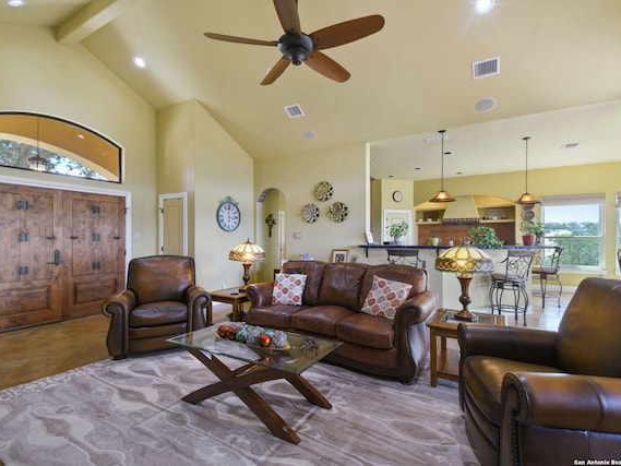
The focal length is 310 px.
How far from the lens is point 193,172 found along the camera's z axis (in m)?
5.83

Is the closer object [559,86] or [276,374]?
[276,374]

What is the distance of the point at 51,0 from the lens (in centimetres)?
417

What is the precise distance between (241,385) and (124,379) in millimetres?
1396

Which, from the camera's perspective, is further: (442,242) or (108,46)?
(442,242)

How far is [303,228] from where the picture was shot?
21.5 ft

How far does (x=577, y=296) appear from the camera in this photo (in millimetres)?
2021

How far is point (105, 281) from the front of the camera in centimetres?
554

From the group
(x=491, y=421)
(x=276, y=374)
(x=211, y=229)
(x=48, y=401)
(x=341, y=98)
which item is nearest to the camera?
(x=491, y=421)

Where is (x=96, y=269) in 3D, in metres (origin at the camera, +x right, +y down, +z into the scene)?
(-3.66, 0.62, 5.43)

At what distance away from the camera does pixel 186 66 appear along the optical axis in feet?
16.9

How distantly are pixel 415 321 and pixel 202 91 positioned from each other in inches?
207

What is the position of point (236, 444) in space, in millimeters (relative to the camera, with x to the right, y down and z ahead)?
(-451, 1293, 1914)

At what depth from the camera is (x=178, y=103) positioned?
605cm

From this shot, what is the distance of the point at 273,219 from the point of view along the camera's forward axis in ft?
27.2

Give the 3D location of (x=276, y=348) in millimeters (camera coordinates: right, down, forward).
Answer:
(-237, 820, 2214)

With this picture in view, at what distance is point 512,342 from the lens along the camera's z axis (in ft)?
6.48

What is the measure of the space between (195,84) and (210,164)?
1406 millimetres

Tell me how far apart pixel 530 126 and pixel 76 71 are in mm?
7564

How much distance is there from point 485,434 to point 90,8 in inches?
248

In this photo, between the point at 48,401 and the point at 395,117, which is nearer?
the point at 48,401

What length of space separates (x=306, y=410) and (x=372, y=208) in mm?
7222

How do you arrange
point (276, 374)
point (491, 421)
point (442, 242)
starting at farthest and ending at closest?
point (442, 242) → point (276, 374) → point (491, 421)
